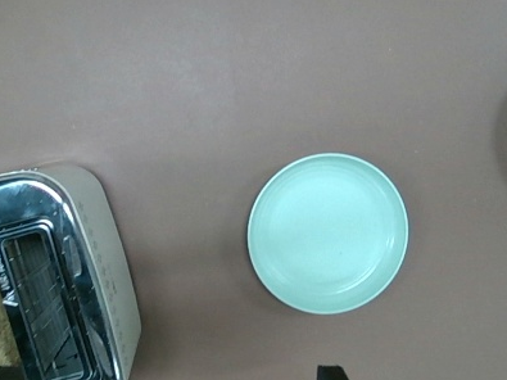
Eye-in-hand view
Using clock directions with 12 straight ahead, is the toaster nearer 9 o'clock or 3 o'clock for someone behind the camera facing the same way?
9 o'clock
For someone looking through this camera's viewfinder, is the toaster on their left or right?
left
